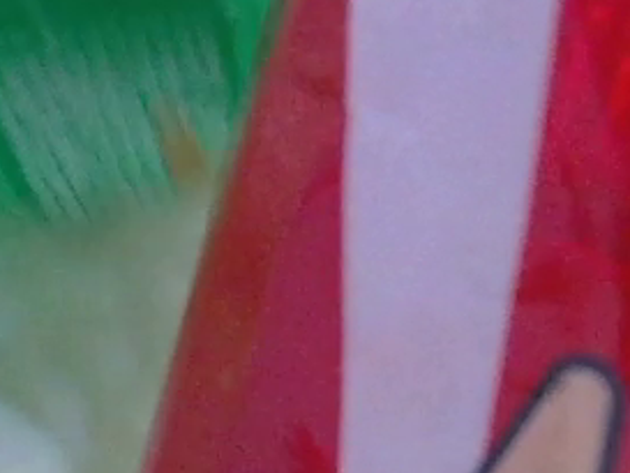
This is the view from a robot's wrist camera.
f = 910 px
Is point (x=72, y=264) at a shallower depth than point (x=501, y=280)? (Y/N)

N

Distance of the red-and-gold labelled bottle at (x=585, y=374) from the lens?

5 centimeters

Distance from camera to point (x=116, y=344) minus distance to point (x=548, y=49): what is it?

11 centimeters

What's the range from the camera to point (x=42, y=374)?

16 centimeters

